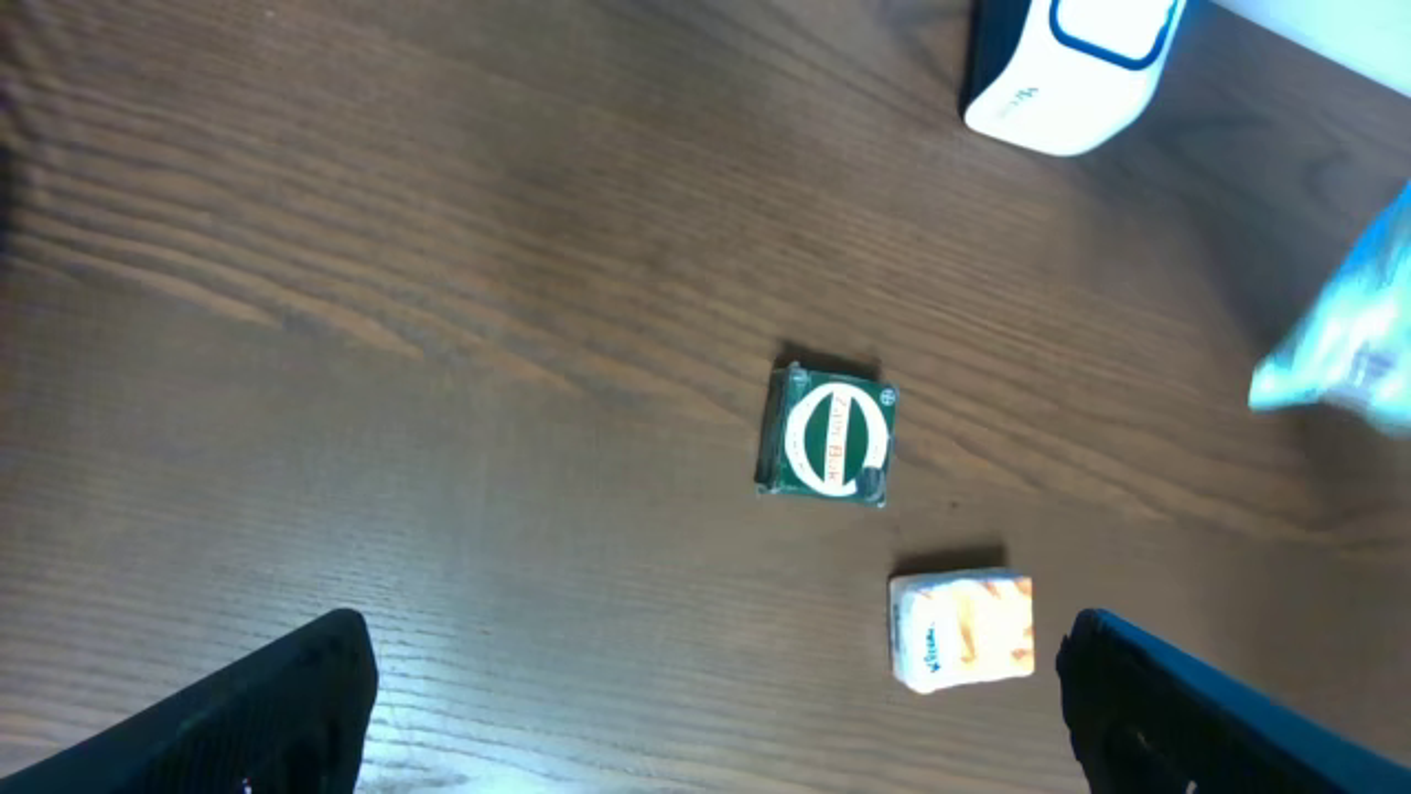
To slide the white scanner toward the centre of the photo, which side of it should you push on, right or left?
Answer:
right
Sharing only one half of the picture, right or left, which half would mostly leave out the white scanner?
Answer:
left
